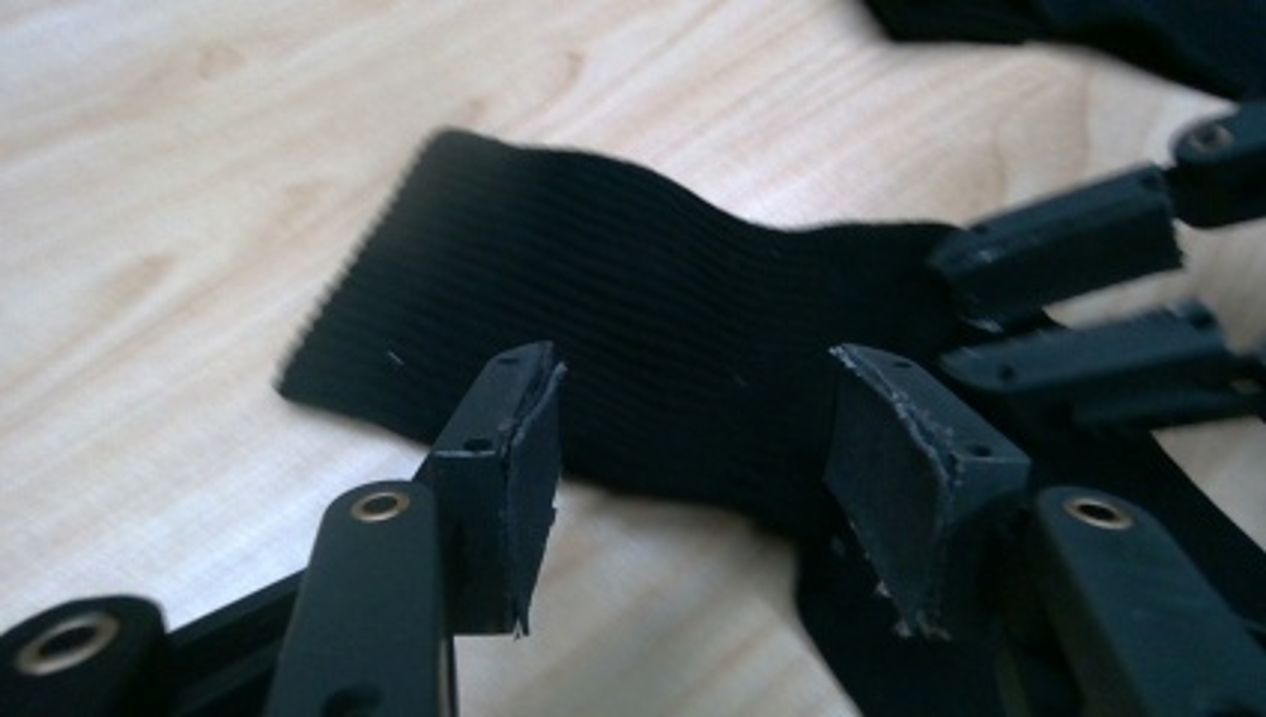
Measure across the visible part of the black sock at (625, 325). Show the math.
True size ~ 6.4 cm
Endpoints: (587, 480), (662, 178)
Apparent size = sqrt((662 - 587)**2 + (480 - 178)**2) = 311 px
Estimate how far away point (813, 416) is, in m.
0.111
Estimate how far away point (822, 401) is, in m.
0.113
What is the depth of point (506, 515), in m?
0.072
